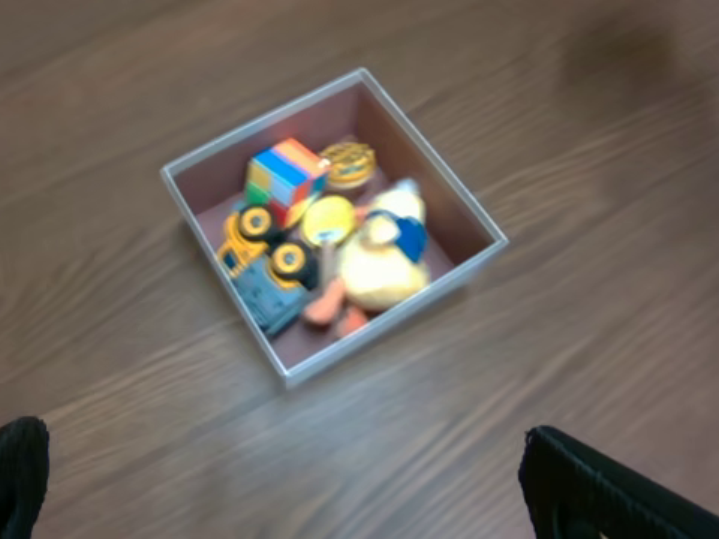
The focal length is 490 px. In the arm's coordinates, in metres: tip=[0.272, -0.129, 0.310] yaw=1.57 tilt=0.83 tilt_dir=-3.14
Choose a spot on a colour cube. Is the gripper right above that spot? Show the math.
Colour cube: at (288, 169)
Where the gripper would land: (288, 458)
Error right in the image ≈ -0.002 m
Error up in the image ≈ 0.231 m
Image right, in the arm's axes = (cos(yaw), sin(yaw)) = (cos(1.57), sin(1.57)) = (0.001, 1.000)
Image up, in the arm's axes = (-sin(yaw), cos(yaw)) = (-1.000, 0.001)
Move = error right × image right + error up × image up = -0.002 × (0.001, 1.000) + 0.231 × (-1.000, 0.001) = (-0.231, -0.002) m
Goal = tip + move = (0.272, -0.129) + (-0.231, -0.002) = (0.041, -0.131) m
Length of the move = √((-0.231)² + (-0.002)²) = 0.231 m
Lined up (within 0.02 m)? 0.231 ≥ 0.02, so no
